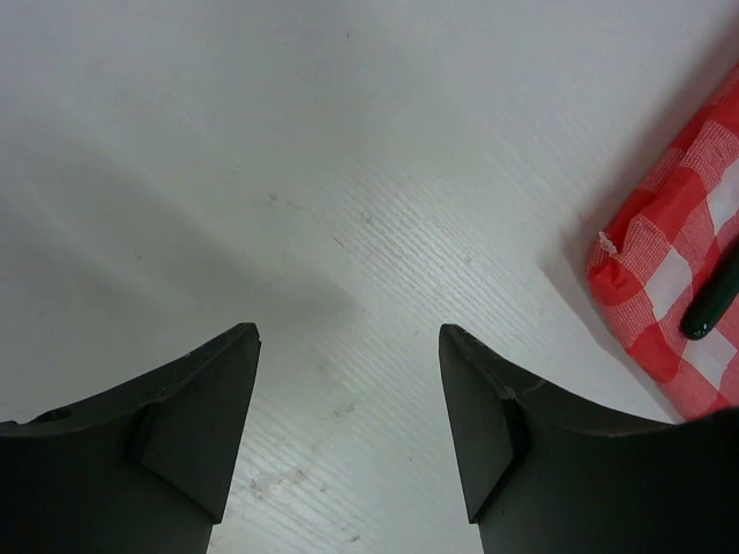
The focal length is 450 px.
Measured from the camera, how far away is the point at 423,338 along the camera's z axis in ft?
0.677

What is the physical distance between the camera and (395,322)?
0.201 metres

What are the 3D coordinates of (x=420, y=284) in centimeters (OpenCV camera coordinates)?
(2.2, 0.0, 20.2)

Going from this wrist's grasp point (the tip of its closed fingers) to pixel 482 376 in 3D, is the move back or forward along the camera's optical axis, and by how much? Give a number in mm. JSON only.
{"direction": "back", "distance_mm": 51}

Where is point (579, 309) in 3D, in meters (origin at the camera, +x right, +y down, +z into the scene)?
(0.105, 0.013, 0.228)

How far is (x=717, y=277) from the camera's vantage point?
22.4 centimetres

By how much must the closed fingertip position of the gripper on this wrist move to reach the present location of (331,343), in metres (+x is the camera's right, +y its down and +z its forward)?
(-0.012, 0.010, 0.045)

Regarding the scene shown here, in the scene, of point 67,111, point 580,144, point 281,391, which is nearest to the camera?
point 67,111

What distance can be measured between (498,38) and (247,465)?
0.215 metres

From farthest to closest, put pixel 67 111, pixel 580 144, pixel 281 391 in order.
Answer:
1. pixel 580 144
2. pixel 281 391
3. pixel 67 111

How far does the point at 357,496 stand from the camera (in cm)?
20.8

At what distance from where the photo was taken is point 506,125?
0.204 m

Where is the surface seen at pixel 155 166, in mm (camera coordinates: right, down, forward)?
(-81, -43, 167)

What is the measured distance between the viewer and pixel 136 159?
165 mm

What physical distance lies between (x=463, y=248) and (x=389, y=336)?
52 mm

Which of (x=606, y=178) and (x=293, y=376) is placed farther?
(x=606, y=178)

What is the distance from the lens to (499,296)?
8.44 inches

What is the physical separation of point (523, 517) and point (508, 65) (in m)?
0.189

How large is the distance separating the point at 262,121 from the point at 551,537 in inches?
6.43

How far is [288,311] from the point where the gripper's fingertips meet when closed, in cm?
4.8

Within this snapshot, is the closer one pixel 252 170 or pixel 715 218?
pixel 252 170

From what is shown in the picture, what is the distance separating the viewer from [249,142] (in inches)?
6.89

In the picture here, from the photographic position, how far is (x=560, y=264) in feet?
0.727

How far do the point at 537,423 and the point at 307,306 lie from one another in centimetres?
13.2

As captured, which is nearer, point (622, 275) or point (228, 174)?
point (228, 174)

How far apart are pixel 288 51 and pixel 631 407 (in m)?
0.248

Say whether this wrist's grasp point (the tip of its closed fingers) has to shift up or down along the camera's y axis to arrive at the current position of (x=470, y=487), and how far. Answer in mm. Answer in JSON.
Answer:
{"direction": "down", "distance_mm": 34}
